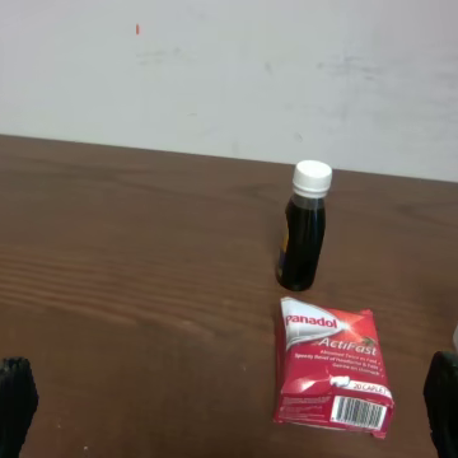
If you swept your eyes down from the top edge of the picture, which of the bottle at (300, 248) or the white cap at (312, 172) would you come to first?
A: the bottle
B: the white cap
B
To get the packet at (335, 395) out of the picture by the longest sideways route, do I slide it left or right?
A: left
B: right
A
